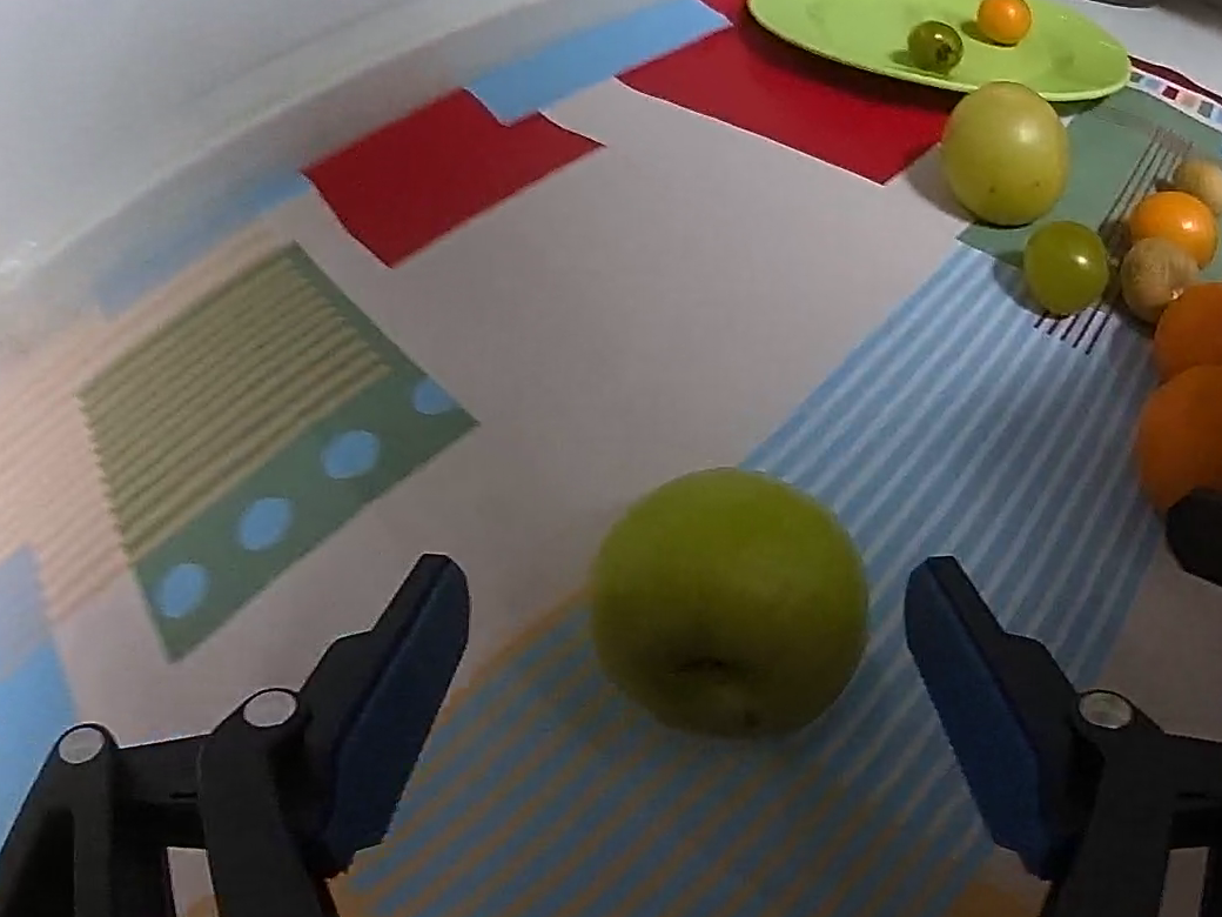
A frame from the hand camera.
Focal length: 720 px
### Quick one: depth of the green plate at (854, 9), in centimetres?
38.9 centimetres.

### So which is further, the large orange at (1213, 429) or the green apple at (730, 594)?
The large orange.

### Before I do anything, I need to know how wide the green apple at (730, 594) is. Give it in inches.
1.8 inches.

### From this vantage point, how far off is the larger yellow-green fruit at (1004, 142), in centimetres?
21.5 centimetres.

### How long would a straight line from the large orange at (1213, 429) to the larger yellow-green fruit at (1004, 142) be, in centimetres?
12.3 centimetres.

